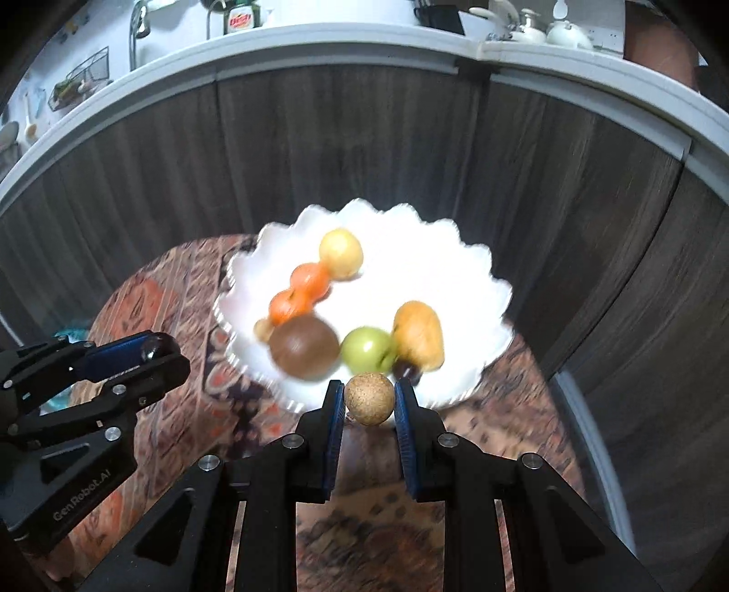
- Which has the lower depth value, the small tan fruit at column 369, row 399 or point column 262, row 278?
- the small tan fruit at column 369, row 399
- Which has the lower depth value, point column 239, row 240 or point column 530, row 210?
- point column 530, row 210
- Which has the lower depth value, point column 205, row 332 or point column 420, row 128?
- point column 205, row 332
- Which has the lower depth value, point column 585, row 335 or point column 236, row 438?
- point column 236, row 438
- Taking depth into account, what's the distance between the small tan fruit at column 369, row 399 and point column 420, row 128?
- roughly 48.6 cm
